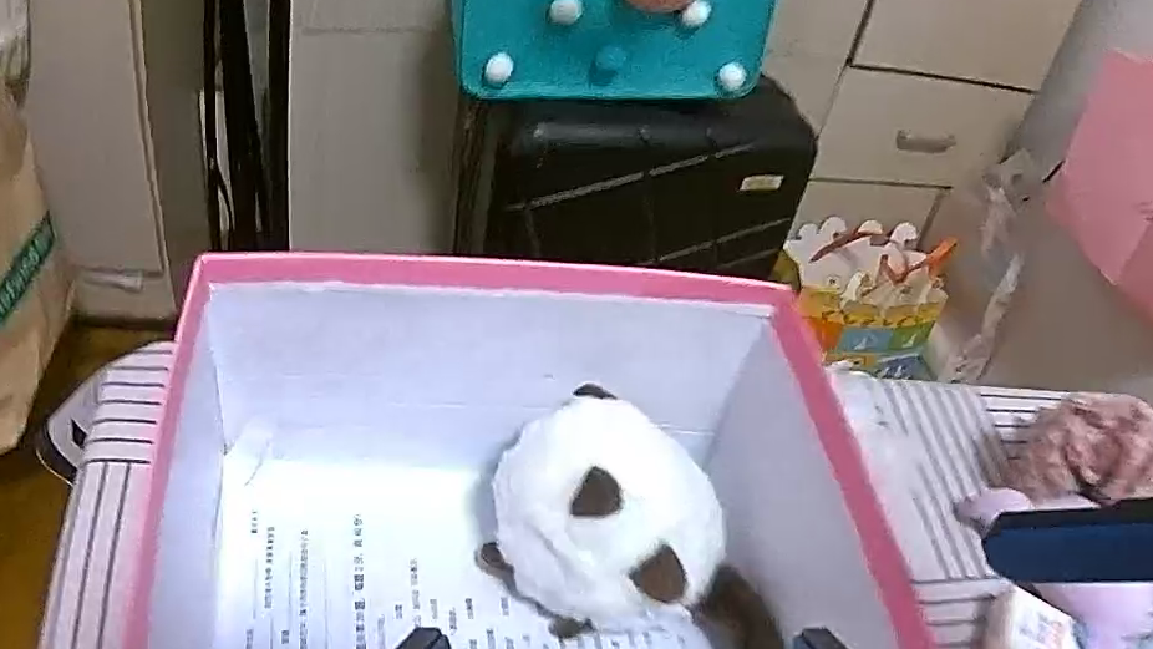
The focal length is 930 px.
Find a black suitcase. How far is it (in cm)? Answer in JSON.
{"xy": [641, 171], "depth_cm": 85.2}
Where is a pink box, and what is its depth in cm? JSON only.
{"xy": [864, 510], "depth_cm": 26.7}
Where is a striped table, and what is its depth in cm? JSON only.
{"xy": [107, 462], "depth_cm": 33.4}
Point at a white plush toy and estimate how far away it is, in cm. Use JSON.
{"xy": [605, 521], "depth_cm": 29.2}
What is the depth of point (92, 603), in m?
0.30
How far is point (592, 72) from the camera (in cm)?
80.2
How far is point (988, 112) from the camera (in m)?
1.19
